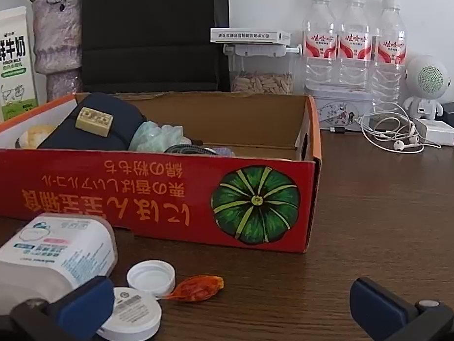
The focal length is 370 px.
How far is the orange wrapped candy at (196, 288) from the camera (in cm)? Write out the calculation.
Actual size ≈ 3.3 cm
Opposite edges: (169, 293), (224, 284)
Size in pixels = √((224 − 169)² + (293 − 284)²) = 56 px
Depth = focal length × actual size ÷ size in pixels = 370 × 3.3 ÷ 56 = 21.8 cm
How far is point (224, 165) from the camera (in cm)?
23.4
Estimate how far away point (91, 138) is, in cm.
31.0
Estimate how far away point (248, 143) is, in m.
0.464
